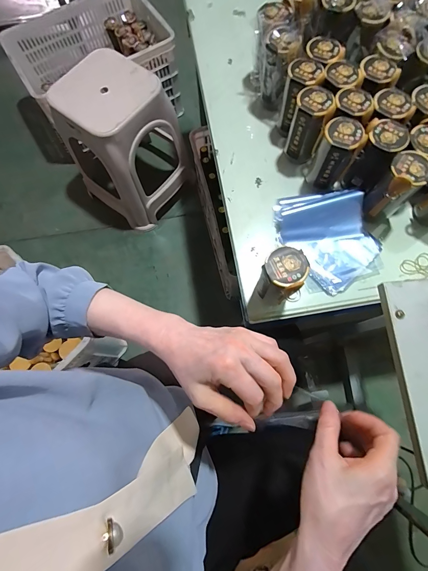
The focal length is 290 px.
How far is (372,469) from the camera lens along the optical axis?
270 millimetres

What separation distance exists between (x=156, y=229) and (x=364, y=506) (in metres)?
1.14

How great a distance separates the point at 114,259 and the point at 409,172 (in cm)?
106.2

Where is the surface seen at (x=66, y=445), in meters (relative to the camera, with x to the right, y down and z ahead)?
(-0.125, 0.135, 0.241)

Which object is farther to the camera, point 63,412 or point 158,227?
point 158,227

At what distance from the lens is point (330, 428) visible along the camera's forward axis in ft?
1.00

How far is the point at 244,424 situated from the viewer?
28.9 centimetres

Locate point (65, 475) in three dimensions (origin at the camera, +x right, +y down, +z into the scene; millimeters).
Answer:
(-116, 149, 223)

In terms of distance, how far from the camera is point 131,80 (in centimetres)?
88.0

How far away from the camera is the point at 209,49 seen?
0.72m

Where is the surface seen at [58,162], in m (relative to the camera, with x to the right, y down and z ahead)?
(-0.728, -0.580, 1.341)

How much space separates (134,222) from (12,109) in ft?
3.08

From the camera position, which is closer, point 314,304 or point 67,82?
point 314,304

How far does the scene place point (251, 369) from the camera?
287mm

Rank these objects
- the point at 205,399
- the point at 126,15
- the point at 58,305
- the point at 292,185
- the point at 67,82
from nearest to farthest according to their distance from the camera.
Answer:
the point at 205,399 < the point at 58,305 < the point at 292,185 < the point at 67,82 < the point at 126,15

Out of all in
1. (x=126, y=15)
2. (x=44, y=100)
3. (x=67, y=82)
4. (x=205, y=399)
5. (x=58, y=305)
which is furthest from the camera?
(x=126, y=15)

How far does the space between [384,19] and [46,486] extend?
0.88 metres

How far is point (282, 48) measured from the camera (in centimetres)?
54.3

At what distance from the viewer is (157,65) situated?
1.14 metres

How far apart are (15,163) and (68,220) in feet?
1.38

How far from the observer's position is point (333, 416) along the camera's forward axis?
1.036 feet

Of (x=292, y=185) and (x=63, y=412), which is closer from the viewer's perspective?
(x=63, y=412)

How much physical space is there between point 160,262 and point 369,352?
0.87 meters
